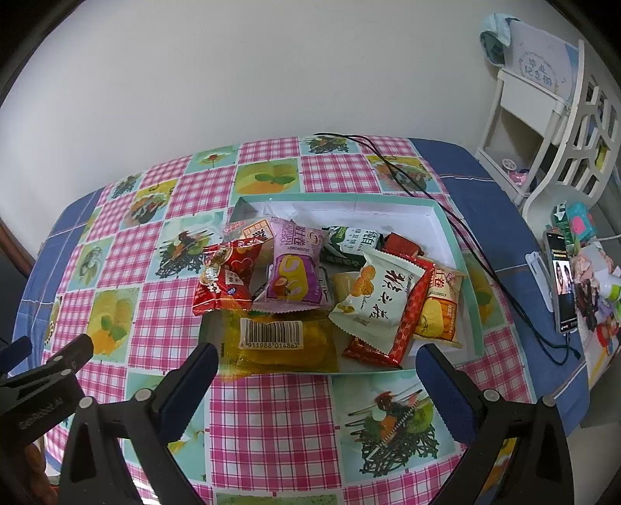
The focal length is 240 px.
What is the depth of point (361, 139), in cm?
44.8
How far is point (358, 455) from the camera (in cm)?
16.9
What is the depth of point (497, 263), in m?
0.28
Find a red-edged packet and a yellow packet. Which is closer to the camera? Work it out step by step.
Red-edged packet: pixel (229, 262), depth ≈ 21.8 cm
Yellow packet: pixel (262, 342), depth ≈ 17.2 cm
Depths: 17.2 < 21.8
Answer: yellow packet
